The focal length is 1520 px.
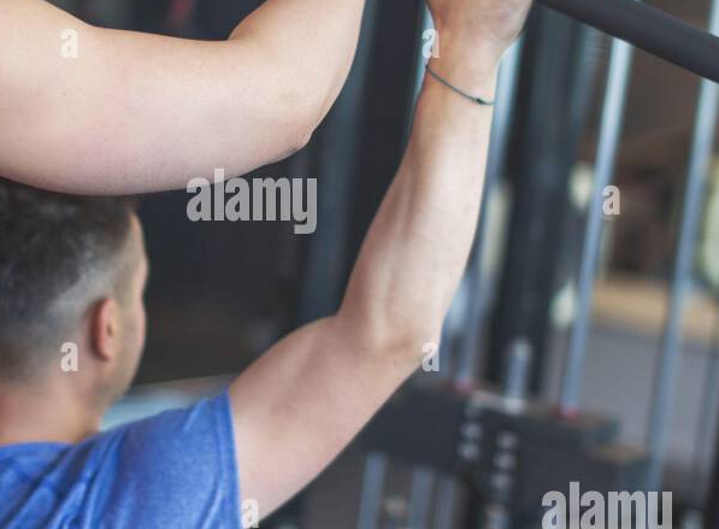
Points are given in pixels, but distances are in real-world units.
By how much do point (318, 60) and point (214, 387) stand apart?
4661 mm

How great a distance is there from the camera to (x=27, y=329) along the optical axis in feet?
4.15

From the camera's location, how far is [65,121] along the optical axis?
91 centimetres

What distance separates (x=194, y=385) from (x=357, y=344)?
4.44m

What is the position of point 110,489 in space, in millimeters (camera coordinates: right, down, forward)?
(-198, 179, 1202)

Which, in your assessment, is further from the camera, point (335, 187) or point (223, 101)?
point (335, 187)

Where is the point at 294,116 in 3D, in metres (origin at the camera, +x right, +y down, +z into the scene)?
(-0.04, -0.10, 1.00)

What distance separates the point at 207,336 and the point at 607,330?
186cm

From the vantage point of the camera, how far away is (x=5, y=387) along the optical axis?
4.19 ft

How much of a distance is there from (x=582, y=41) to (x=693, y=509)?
831 millimetres

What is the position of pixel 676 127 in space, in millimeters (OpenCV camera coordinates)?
(1285, -560, 6311)

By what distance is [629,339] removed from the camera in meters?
5.10

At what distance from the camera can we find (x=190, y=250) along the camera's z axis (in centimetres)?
675

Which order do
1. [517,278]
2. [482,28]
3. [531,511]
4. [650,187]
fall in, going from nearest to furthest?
[482,28] < [531,511] < [517,278] < [650,187]

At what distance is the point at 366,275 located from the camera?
1220 millimetres

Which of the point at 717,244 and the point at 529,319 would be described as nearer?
the point at 529,319

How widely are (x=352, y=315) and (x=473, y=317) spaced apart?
37.8 inches

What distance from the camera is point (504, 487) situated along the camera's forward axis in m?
2.03

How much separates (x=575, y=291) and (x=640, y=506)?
0.48 metres

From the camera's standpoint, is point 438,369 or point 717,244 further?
point 717,244

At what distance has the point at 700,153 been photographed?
2.33 metres

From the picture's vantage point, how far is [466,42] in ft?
3.87

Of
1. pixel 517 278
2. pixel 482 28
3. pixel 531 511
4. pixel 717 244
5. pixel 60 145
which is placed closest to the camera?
pixel 60 145
